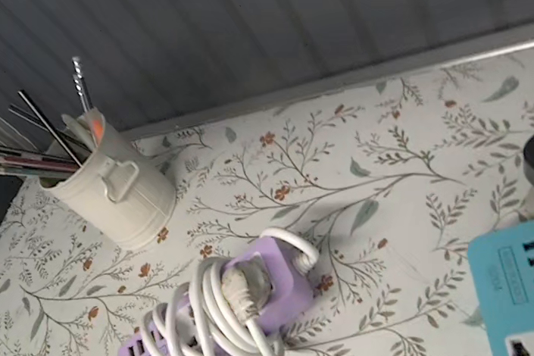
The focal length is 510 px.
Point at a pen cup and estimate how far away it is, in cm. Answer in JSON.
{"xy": [116, 191], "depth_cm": 50.0}
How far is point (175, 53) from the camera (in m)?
0.592
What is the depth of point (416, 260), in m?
0.356
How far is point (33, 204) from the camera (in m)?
0.777
